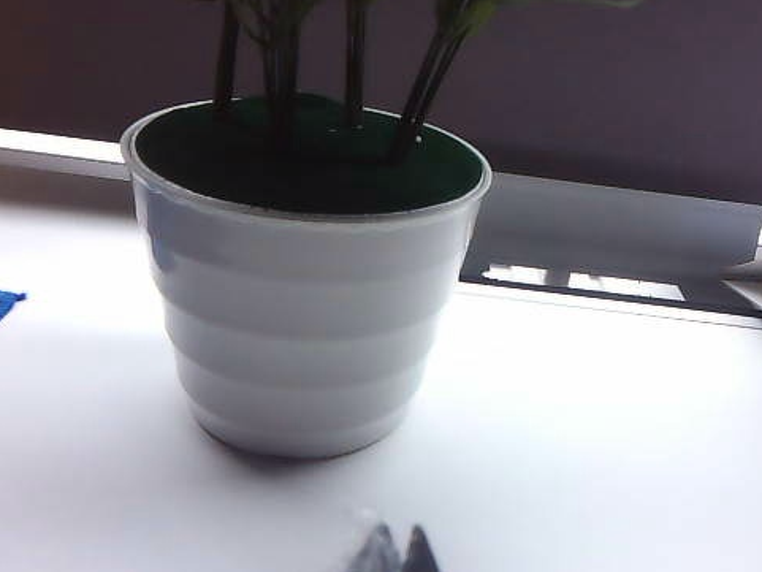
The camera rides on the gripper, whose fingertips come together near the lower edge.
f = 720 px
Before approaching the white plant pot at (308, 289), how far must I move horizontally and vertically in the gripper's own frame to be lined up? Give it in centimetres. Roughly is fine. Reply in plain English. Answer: It's 5 cm left and 7 cm down.
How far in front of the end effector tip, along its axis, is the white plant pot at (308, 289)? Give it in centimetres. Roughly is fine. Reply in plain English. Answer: 18 cm along the approach axis.
